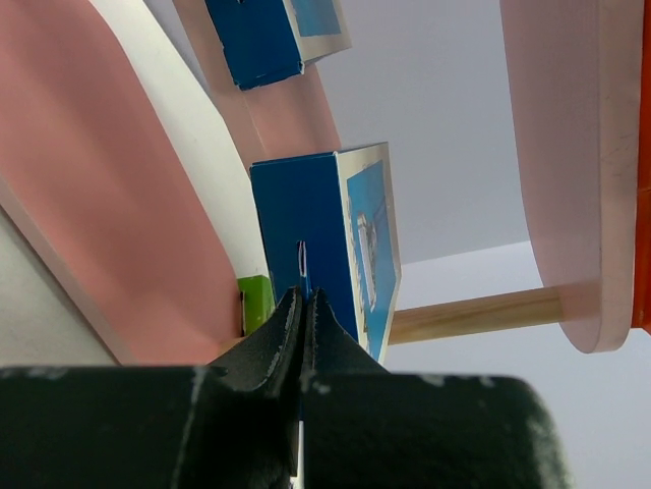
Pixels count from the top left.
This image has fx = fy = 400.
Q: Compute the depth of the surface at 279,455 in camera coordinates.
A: 0.064 m.
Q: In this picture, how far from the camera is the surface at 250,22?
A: 0.169 m.
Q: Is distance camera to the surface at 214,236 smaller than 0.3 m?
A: No.
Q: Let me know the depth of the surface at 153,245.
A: 0.351 m.
